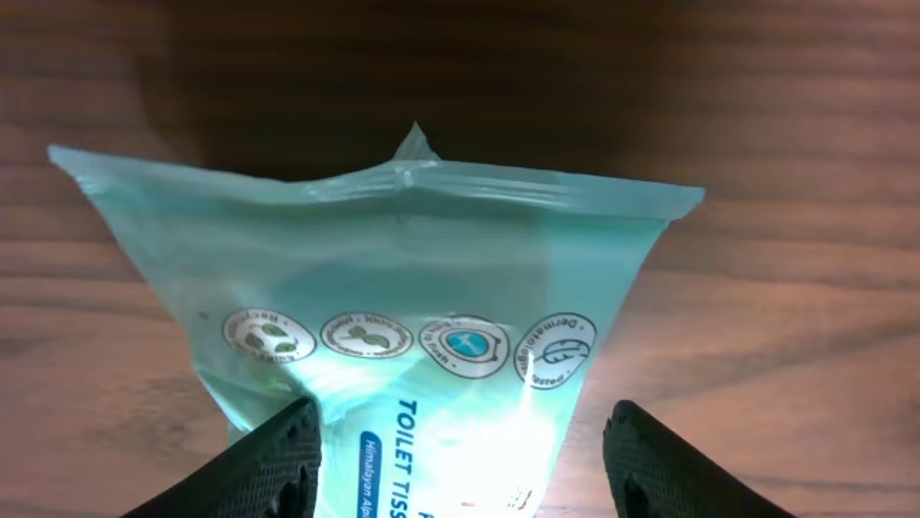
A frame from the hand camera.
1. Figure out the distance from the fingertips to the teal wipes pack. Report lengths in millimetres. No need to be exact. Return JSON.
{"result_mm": 37}
